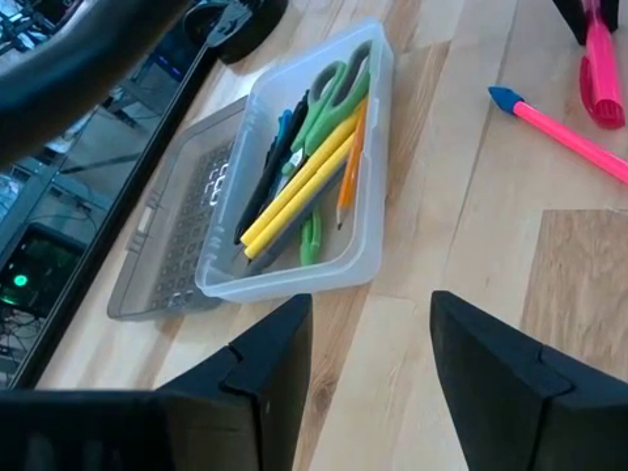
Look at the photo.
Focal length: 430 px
(1) Please tell me the depth of the spot at (x=399, y=319) as seen from the camera. Answer in cm. Number only.
Solution: 22.5
(2) Camera distance of the spot at (x=305, y=209)? Answer in cm. Number only.
Solution: 29.1
(3) Camera-wise, the spot at (x=335, y=444) or the spot at (x=289, y=104), which is closer?
Solution: spot at (x=335, y=444)
(4) Depth check: is the spot at (x=486, y=429) in front of the spot at (x=568, y=151) from the camera's point of view? True or false?
Solution: True.
(5) is the spot at (x=509, y=192) further away than 50 centimetres from cam
True or false?
Solution: False.
